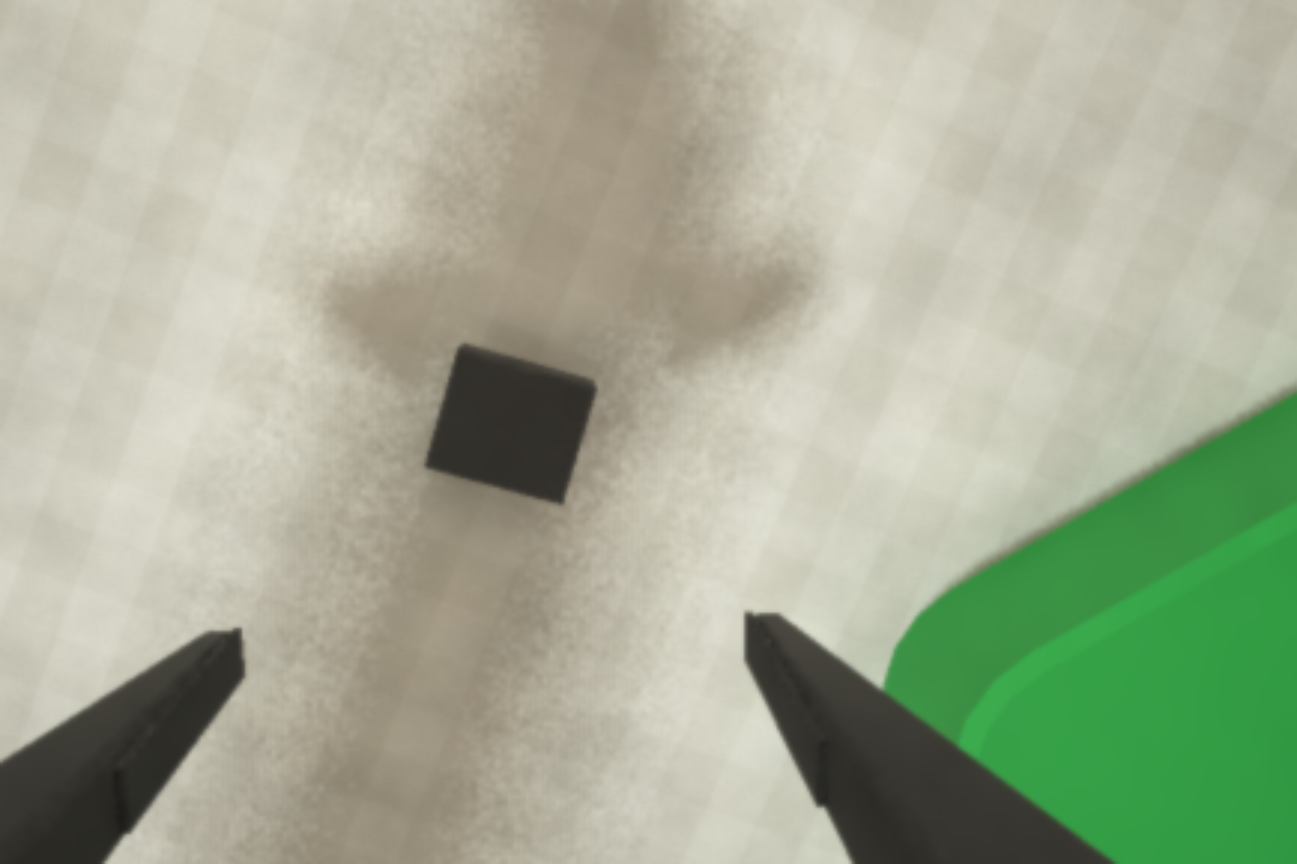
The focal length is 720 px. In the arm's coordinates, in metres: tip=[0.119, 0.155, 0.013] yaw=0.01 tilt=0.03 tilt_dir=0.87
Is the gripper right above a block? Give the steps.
Block: at (512, 423)
Going straight down, the gripper lands at: (514, 471)
Offset right in the picture ~ 0.000 m
Offset up in the picture ~ 0.015 m
Picture right, in the arm's axes = (cos(yaw), sin(yaw)) = (cos(0.01), sin(0.01)) = (1.000, 0.010)
Picture up, in the arm's axes = (-sin(yaw), cos(yaw)) = (-0.010, 1.000)
Move = offset right * picture right + offset up * picture up = 0.000 * (1.000, 0.010) + 0.015 * (-0.010, 1.000) = (0.000, 0.015) m
New position = tip + move = (0.119, 0.155) + (0.000, 0.015) = (0.119, 0.170) m
Length of the move = sqrt(0.000**2 + 0.015**2) = 0.015 m
Lined up (within 0.02 m)? 0.015 < 0.02, so yes
